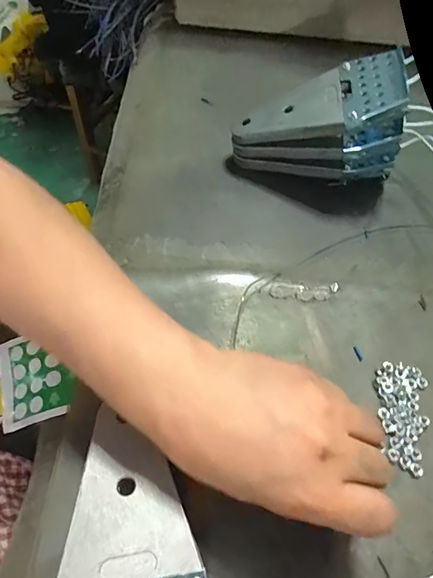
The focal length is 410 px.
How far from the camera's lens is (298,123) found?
13.23 inches

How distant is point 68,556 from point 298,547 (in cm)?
11.9

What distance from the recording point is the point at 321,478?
17.0 cm

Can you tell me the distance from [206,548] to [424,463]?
141mm

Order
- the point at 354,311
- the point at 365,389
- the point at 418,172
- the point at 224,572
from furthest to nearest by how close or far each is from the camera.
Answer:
the point at 418,172, the point at 354,311, the point at 365,389, the point at 224,572

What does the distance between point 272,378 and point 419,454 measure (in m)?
0.130

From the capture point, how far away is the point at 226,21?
570mm

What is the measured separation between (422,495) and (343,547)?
0.058 metres

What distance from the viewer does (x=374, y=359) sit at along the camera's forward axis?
0.943ft

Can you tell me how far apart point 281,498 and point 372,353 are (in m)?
0.152

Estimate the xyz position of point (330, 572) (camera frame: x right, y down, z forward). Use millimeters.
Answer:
(61, 150, 215)

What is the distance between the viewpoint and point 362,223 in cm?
36.1

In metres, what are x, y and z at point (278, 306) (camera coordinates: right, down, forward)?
(0.046, 0.013, 0.300)

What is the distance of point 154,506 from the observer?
20.6 centimetres

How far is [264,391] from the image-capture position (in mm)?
187

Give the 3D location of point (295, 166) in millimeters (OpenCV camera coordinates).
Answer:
(71, -110, 366)

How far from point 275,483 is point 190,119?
34.5cm

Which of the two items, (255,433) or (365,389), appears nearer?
(255,433)

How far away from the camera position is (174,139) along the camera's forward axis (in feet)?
1.277

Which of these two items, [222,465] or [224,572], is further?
[224,572]

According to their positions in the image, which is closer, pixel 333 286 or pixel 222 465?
pixel 222 465

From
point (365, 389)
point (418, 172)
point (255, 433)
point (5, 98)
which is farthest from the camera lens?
point (5, 98)

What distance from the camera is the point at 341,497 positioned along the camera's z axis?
173mm
